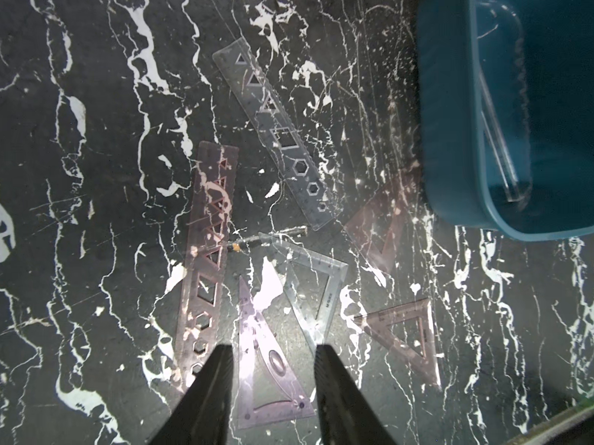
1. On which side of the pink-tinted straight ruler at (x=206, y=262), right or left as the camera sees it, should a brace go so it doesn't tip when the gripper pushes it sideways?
Left.
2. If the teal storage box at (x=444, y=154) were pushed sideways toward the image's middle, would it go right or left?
Left.
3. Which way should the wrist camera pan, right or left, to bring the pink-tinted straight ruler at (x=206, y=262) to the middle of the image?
Left.
